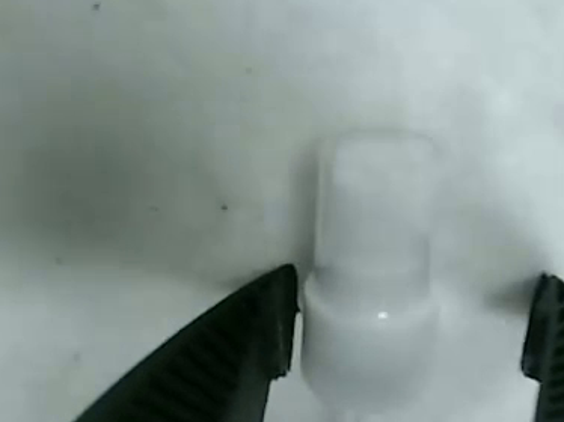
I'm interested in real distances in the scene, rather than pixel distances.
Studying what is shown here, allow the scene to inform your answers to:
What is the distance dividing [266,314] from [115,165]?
35 mm

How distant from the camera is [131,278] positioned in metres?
0.12

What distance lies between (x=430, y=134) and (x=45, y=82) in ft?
0.20

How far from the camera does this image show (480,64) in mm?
98

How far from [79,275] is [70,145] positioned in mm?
25

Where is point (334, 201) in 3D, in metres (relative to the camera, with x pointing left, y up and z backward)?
(-0.008, 0.002, -0.106)

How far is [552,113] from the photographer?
0.326 ft

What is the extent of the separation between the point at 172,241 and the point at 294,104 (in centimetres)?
3.4

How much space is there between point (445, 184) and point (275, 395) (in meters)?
0.06

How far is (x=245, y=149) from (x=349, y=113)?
0.70 inches

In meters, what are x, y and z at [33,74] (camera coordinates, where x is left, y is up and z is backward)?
(0.038, 0.021, -0.109)

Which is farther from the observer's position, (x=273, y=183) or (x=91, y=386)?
(x=91, y=386)

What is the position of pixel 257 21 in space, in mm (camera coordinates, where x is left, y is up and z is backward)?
(4, 27, -100)

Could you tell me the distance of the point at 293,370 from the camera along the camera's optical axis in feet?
0.43

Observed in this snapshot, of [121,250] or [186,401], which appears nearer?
[186,401]

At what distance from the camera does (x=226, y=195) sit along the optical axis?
0.11 metres

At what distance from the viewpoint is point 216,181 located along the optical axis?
4.46 inches

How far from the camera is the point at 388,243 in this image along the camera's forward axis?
0.348ft

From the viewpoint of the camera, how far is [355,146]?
0.337 ft

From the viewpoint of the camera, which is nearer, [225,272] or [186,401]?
[186,401]

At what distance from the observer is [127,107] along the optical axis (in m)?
0.11
